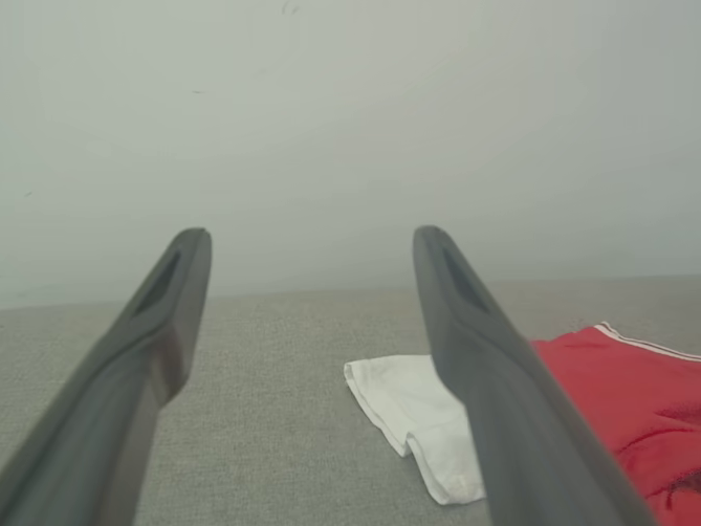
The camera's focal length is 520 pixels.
The 3D distance between the pale wall near [334, 58] and the spot at pixel [335, 203] comes to 176 mm.
distance from the spot at pixel [53, 45] to the spot at pixel [674, 199] is roughly 808 mm
The camera is separated from the pale wall near [334, 58] by 560 mm.
Comparing the spot at pixel [674, 199] with the spot at pixel [53, 45], the nearer to the camera is the spot at pixel [53, 45].
The distance between the lens and the spot at pixel [51, 241] is 607 mm.
The distance from the camera to the spot at pixel [381, 263] is 689 mm.
